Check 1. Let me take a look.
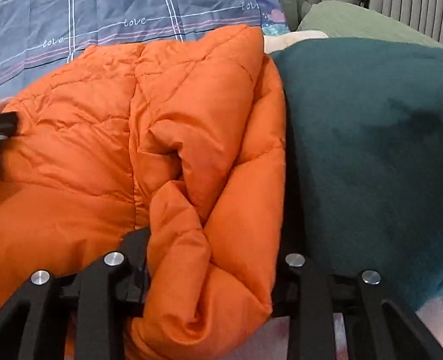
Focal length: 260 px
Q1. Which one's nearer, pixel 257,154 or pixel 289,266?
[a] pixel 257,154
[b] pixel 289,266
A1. b

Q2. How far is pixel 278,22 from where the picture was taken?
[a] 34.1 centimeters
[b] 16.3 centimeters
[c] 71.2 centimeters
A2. c

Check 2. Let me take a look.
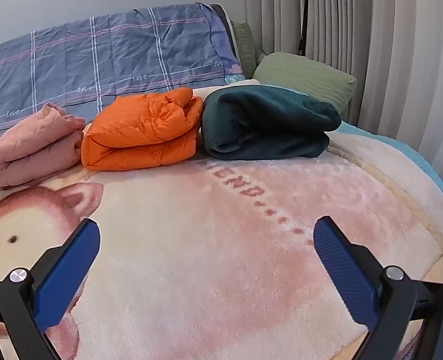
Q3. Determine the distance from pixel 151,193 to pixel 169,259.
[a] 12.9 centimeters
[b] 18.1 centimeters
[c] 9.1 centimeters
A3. a

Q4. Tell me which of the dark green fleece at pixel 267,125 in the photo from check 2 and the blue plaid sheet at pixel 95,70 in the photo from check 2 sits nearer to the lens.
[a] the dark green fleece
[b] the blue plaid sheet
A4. a

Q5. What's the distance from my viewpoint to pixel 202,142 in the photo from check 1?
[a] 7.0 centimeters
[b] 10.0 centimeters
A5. b

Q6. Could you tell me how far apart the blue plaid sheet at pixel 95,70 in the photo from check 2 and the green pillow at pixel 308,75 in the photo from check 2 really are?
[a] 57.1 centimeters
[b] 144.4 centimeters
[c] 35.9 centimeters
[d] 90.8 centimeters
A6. d

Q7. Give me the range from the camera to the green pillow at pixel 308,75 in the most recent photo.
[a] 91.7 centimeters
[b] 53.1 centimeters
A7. a

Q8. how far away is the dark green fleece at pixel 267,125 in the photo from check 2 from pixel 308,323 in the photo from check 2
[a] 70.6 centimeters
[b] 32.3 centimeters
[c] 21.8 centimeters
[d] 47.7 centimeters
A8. b

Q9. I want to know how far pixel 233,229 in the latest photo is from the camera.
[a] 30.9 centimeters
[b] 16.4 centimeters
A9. a

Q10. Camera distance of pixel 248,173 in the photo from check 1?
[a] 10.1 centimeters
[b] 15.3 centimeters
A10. a

